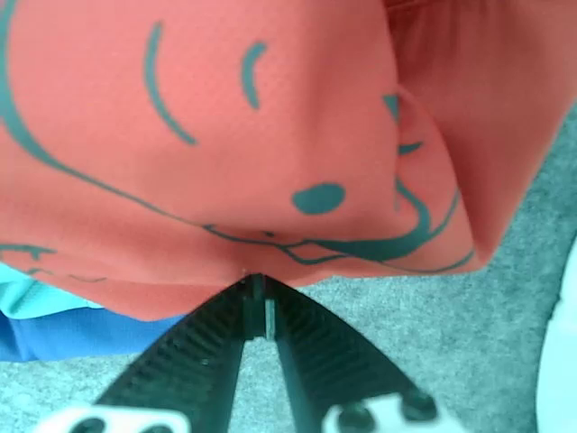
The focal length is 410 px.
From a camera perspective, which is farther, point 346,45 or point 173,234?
point 173,234

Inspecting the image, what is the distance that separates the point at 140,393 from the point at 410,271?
2.85 inches

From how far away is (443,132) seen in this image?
0.383 feet

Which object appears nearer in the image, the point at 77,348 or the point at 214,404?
the point at 214,404

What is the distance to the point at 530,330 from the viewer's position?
0.195 m

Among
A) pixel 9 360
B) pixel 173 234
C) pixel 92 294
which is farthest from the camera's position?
pixel 9 360

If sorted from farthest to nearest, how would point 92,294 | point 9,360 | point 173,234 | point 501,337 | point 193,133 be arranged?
point 501,337 > point 9,360 > point 92,294 > point 173,234 > point 193,133

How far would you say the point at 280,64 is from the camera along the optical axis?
0.199 feet

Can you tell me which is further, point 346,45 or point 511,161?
point 511,161

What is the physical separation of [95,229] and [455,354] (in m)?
0.176

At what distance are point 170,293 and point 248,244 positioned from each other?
38mm

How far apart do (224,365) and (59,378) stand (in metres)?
0.153

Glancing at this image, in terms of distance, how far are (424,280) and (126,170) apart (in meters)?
0.146

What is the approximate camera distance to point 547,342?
7.67 inches

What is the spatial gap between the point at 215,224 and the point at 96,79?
0.131ft

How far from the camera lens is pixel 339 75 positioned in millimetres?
69

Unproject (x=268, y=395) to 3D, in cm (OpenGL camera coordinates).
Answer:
(-0.9, -8.9, -20.5)

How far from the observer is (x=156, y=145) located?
6.7 cm

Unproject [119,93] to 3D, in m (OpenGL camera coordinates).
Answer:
(-0.025, 0.019, -0.062)

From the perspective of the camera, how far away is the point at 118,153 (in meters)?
0.069

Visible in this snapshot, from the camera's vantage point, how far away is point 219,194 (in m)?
0.078

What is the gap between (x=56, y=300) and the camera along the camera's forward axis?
15.5 centimetres

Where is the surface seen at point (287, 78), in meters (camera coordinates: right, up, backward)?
(0.000, 0.021, -0.062)
